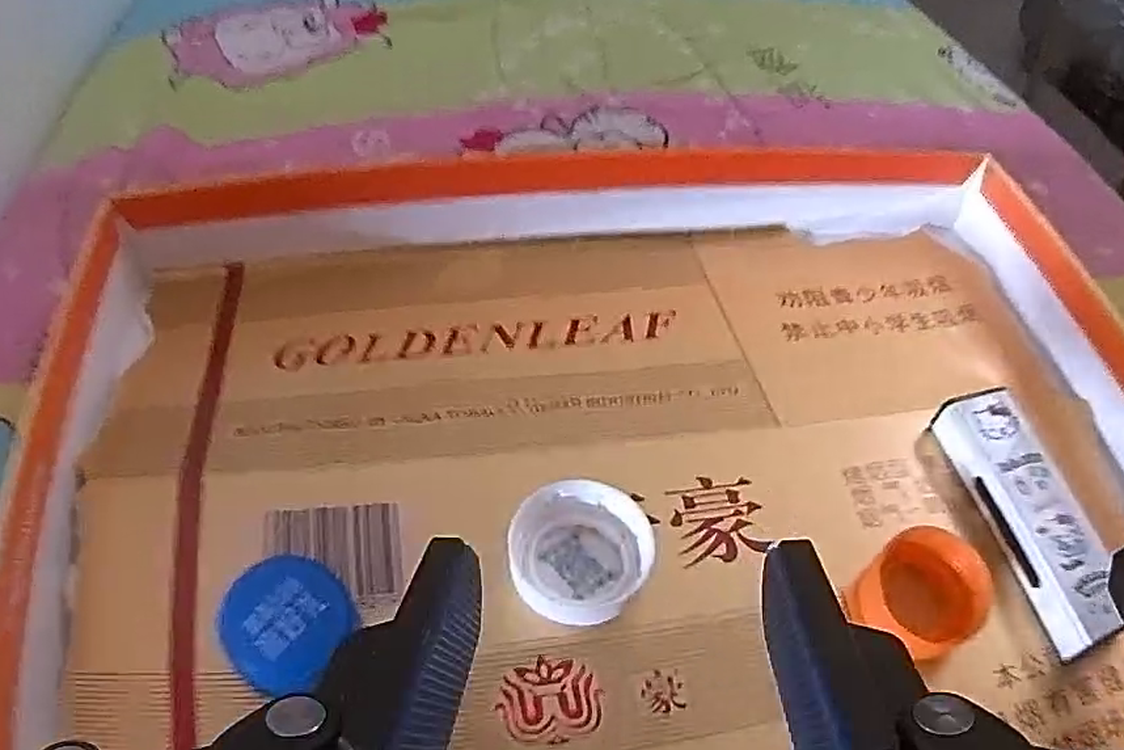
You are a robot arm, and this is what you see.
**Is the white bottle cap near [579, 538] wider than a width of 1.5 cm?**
Yes.

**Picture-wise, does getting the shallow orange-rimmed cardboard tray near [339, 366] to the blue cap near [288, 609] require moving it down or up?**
Down.

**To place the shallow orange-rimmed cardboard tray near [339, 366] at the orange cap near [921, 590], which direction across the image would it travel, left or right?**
Right.

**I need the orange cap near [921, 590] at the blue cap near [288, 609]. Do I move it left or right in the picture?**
Left.

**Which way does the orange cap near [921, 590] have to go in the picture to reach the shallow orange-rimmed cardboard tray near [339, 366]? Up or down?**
Up.

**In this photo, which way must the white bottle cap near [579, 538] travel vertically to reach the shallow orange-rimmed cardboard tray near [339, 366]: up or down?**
Up.

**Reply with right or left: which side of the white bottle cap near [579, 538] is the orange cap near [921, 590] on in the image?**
Right.

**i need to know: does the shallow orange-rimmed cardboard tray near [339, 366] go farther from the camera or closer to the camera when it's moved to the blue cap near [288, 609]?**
Closer.

